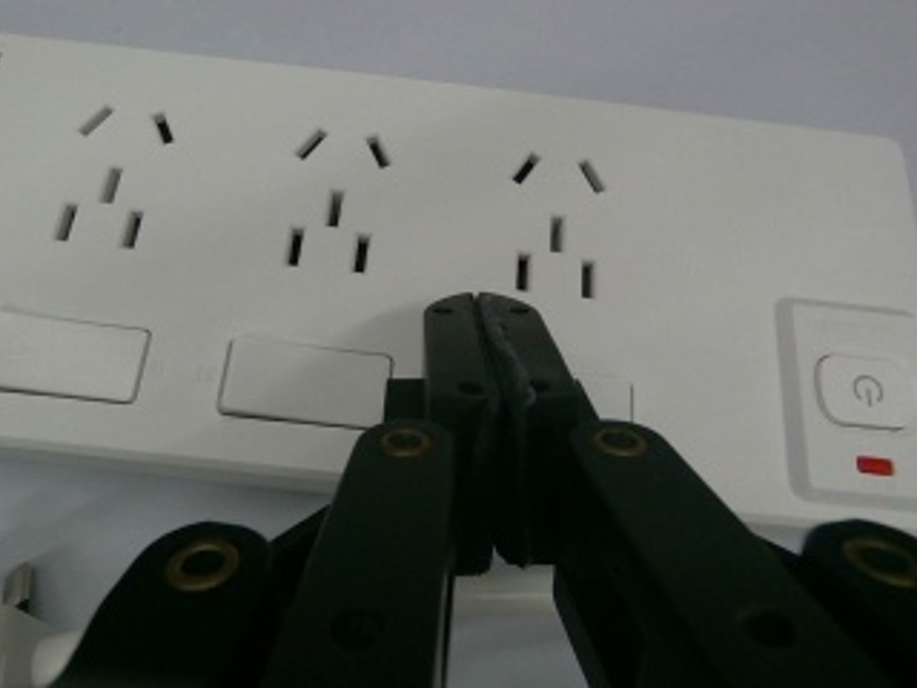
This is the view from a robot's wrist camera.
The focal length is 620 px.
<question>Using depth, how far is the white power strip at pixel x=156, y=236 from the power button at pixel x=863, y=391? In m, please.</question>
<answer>0.135 meters</answer>
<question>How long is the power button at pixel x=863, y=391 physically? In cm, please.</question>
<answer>1.8 centimeters</answer>
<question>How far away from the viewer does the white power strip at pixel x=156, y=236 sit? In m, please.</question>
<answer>0.118 meters</answer>
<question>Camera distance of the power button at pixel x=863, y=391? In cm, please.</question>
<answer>11.3 centimeters</answer>
